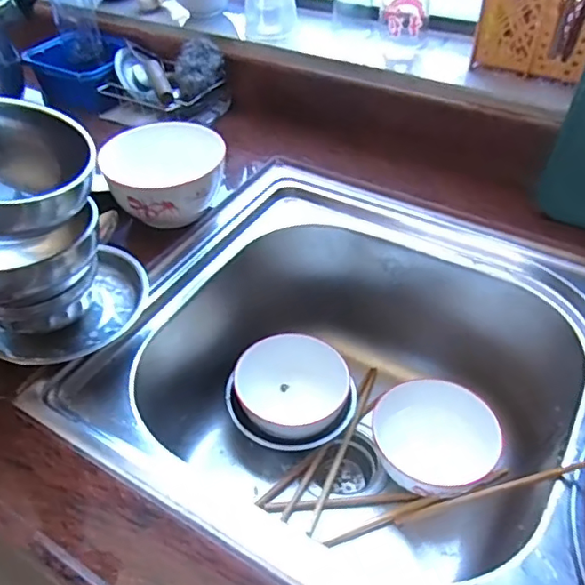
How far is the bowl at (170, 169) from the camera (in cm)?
58.9
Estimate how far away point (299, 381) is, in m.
0.643
